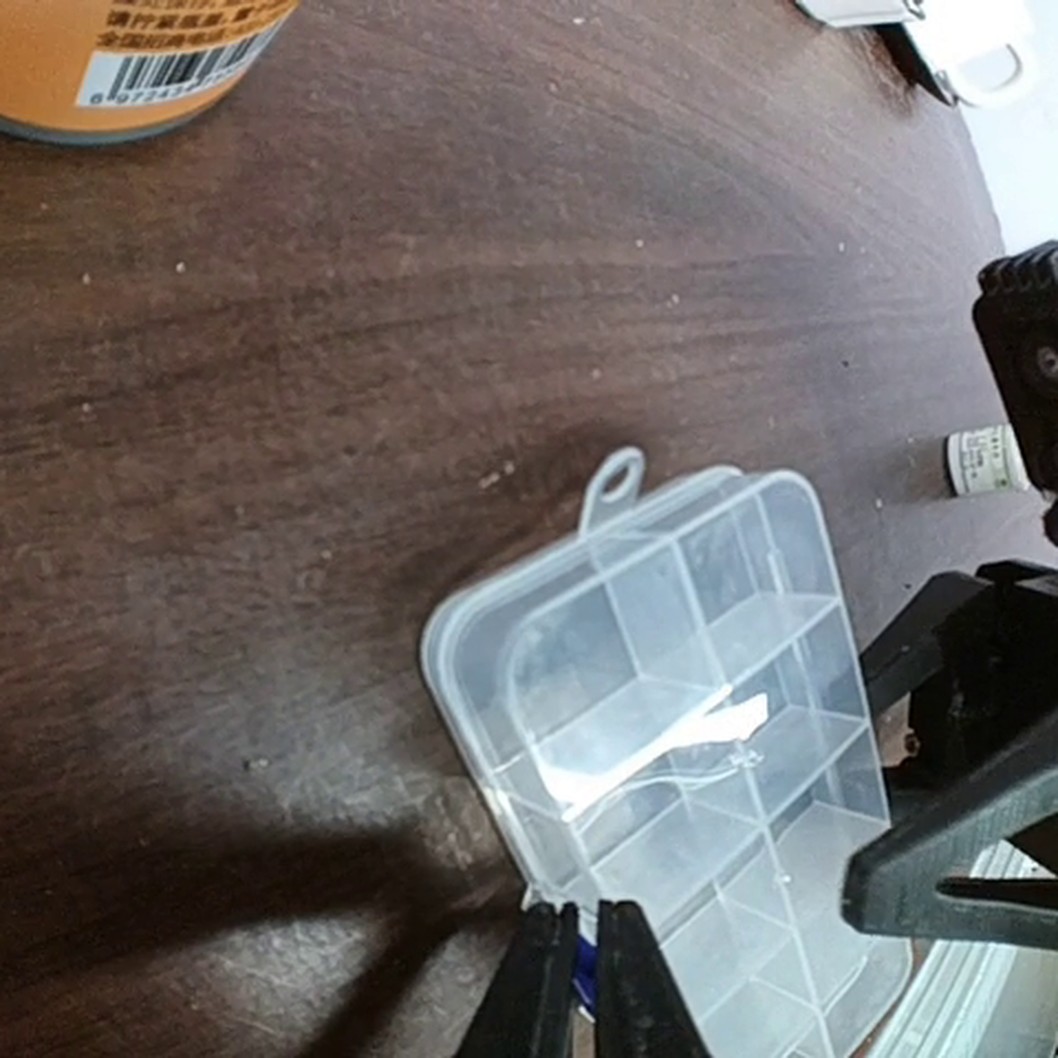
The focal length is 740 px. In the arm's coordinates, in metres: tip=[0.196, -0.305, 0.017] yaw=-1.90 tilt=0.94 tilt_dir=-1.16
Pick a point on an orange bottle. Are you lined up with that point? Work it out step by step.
Orange bottle: at (62, 71)
Spot straight below the gripper: (503, 906)
Error right in the image ≈ -0.078 m
Error up in the image ≈ 0.094 m
Image right, in the arm's axes = (cos(yaw), sin(yaw)) = (cos(-1.90), sin(-1.90)) = (-0.323, -0.946)
Image up, in the arm's axes = (-sin(yaw), cos(yaw)) = (0.946, -0.323)
Move = error right × image right + error up × image up = -0.078 × (-0.323, -0.946) + 0.094 × (0.946, -0.323) = (0.114, 0.043) m
Target = tip + move = (0.196, -0.305) + (0.114, 0.043) = (0.310, -0.262) m
Length of the move = √(0.114² + 0.043²) = 0.122 m
Lined up (within 0.02 m)? 0.122 ≥ 0.02, so no
